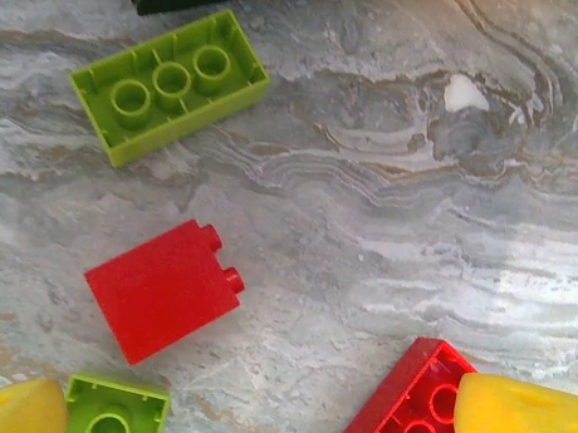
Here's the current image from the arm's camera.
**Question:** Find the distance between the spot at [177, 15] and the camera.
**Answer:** I'd say 0.200 m.

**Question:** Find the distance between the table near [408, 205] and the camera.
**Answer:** I'd say 0.210 m.

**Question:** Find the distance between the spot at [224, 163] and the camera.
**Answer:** I'd say 0.194 m.

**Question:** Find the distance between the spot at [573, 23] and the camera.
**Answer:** I'd say 0.248 m.

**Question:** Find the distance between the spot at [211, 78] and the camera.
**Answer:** I'd say 0.176 m.

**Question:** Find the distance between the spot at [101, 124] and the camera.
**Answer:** I'd say 0.172 m.

